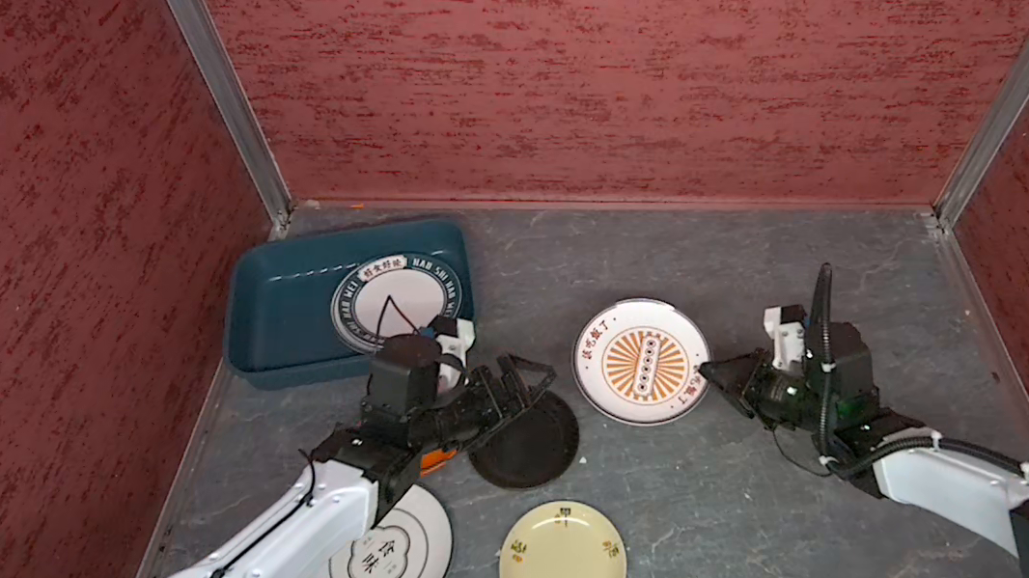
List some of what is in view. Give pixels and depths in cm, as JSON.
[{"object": "pale yellow plate", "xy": [564, 564], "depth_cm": 84.7}]
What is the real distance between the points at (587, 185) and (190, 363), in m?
0.686
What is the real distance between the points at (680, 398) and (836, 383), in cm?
22.7
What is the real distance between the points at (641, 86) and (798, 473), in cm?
61.0
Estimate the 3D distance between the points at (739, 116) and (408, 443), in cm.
75.8
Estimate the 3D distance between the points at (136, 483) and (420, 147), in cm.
63.7
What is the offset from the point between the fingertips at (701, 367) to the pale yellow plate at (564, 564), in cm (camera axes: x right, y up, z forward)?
-17.5, -23.3, -5.1
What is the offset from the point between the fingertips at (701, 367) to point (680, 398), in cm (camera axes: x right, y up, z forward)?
-3.0, -3.7, -1.7
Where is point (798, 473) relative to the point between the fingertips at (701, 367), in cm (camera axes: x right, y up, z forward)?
13.6, -14.6, 3.4
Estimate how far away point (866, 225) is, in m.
1.239
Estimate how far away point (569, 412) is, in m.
0.973
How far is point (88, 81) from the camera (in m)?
0.792
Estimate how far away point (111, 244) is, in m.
0.833
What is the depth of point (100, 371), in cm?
82.1
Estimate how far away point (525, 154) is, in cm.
119.6
